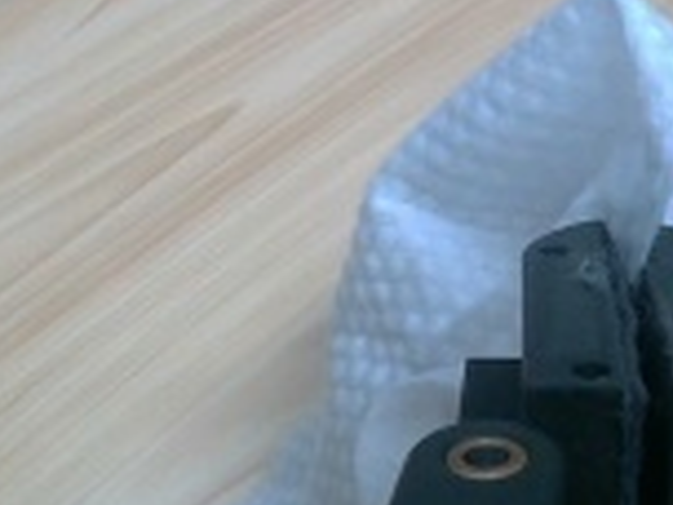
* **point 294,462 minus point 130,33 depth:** -0.076m
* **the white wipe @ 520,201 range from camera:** 0.125m
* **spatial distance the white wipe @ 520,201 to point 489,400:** 0.048m
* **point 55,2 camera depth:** 0.246m
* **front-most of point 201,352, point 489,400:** point 489,400
